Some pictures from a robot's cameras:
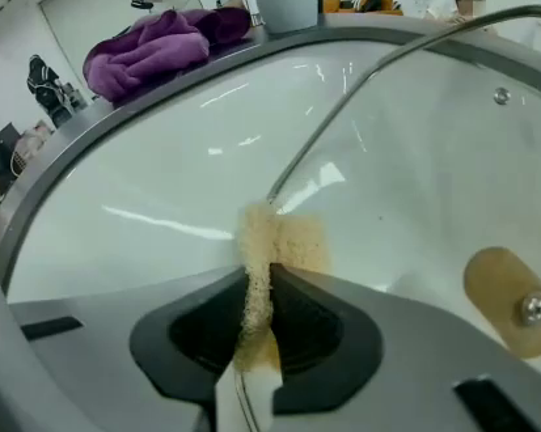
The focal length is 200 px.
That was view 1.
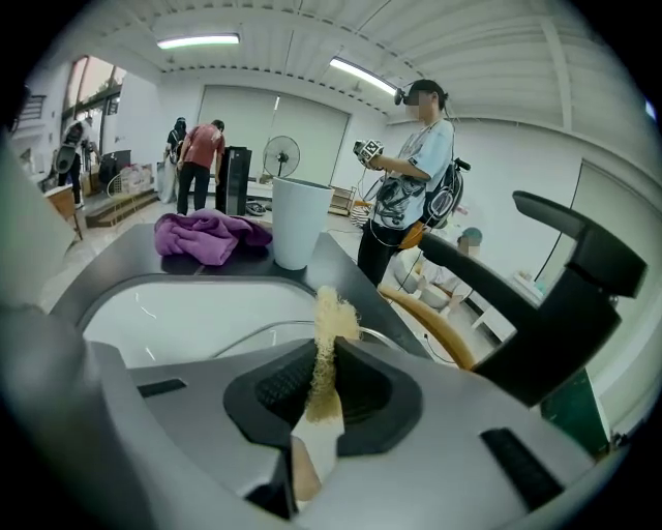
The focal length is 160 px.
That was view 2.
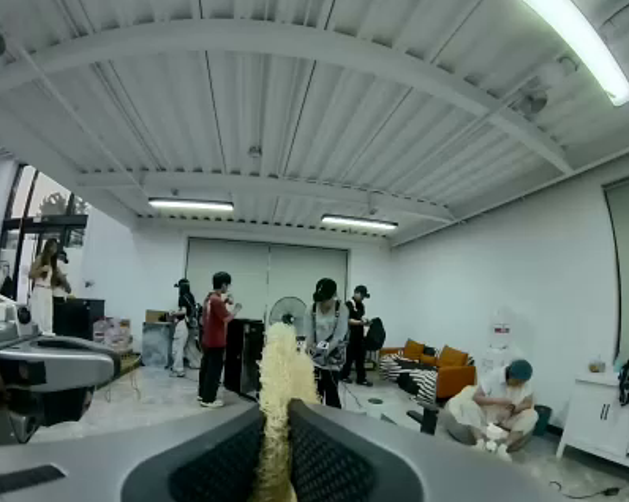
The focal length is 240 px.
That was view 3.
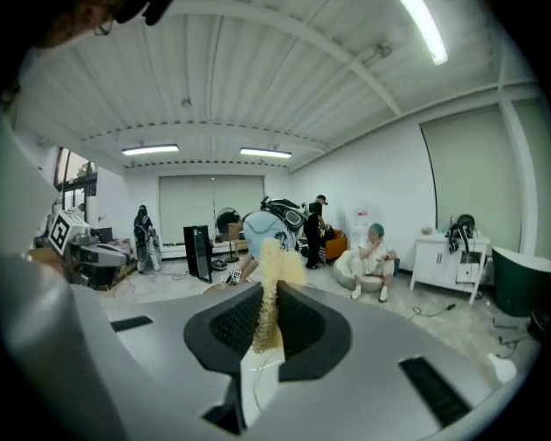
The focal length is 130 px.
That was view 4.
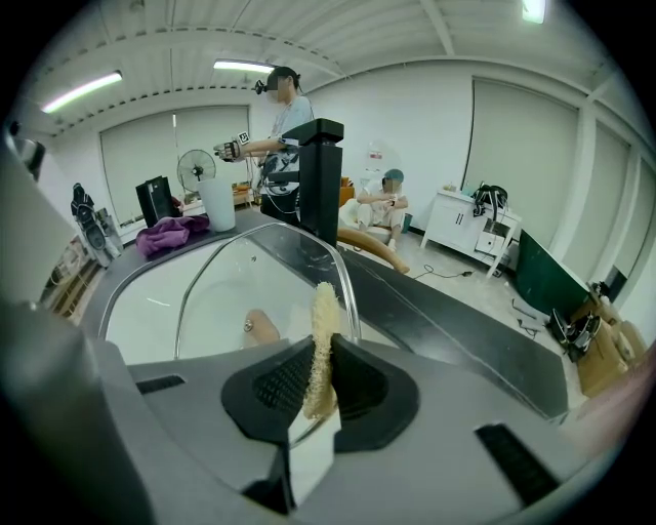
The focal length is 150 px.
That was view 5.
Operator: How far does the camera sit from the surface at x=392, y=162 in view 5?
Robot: 2.099 meters
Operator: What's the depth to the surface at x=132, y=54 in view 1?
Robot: 0.126 meters
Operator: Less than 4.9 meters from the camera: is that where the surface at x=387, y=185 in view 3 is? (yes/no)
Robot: yes
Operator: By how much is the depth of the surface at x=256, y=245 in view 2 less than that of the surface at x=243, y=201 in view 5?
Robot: 3.106 meters
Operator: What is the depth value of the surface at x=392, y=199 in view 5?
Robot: 1.576 meters
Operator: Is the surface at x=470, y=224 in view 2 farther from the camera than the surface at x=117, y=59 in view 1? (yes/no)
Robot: yes
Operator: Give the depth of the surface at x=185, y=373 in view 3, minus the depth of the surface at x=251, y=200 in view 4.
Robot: -1.256 meters
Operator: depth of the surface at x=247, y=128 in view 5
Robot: 2.860 meters
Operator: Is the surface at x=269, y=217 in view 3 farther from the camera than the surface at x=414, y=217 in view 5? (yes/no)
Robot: yes
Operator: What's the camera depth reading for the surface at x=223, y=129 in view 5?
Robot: 2.540 meters
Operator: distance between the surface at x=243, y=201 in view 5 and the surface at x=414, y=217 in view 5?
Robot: 3.717 meters
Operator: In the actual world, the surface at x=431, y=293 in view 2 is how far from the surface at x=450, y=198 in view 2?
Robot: 1.105 meters
